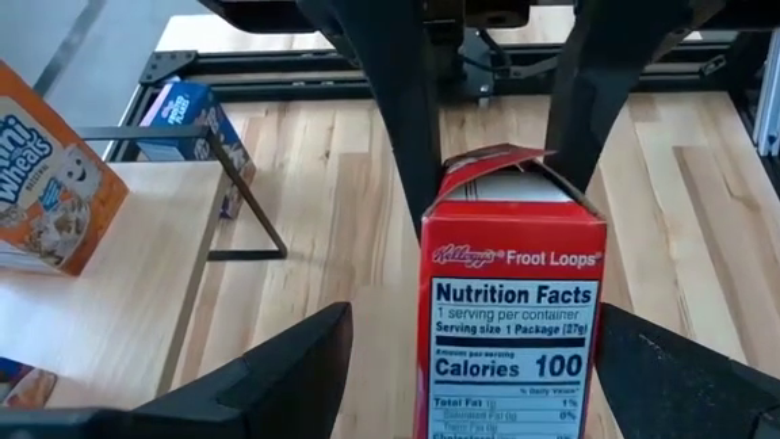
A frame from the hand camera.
### What would it take, sideways and vertically, for the arm to point at the blue box seen at (184,106)? A rough figure will do. Use a full sentence.
Before approaching the blue box seen at (184,106), the arm must first move 234 millimetres to the left and 41 millimetres up.

### Say how the jaws should travel, in their own frame, to arrive at the red box seen at (512,228). A rough figure will do. Use a full sentence.
Relative to the gripper's fingertips, the red box seen at (512,228) is positioned 6 millimetres to the right, 28 millimetres up and 11 millimetres back.

### Tell me the sideways offset of the orange box seen at (64,191) relative to the end effector. A rough figure will do. Use a full sentence.
The sideways correction needed to align the end effector with the orange box seen at (64,191) is 233 millimetres to the left.

### Camera distance of the orange box seen at (64,191)? A rough figure will do. Use a full sentence.
From the lens, the orange box seen at (64,191) is about 259 millimetres away.

### What is the distance between the camera and the blue box seen at (184,106)? A rough figure will do. Use a full sentence.
From the viewpoint of this photo, the blue box seen at (184,106) is 386 millimetres away.

